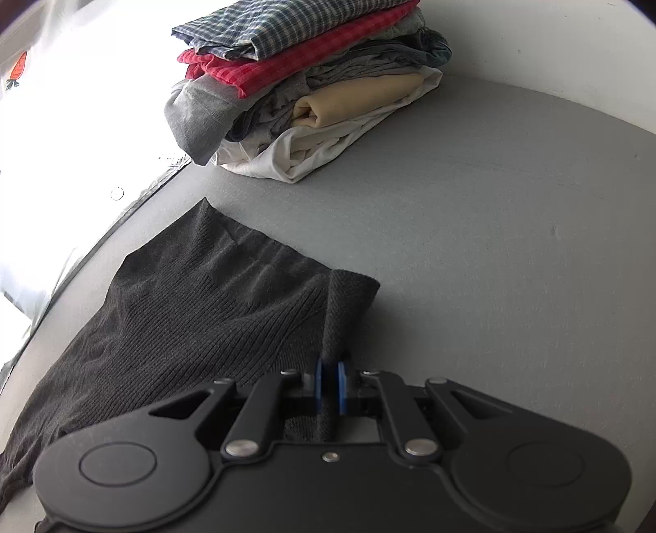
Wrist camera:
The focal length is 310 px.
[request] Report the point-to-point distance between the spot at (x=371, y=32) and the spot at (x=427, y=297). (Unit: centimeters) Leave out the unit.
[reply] 27.6
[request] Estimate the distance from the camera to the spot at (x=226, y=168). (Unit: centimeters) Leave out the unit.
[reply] 39.6
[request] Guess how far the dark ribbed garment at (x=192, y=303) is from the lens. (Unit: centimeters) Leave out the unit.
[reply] 23.0
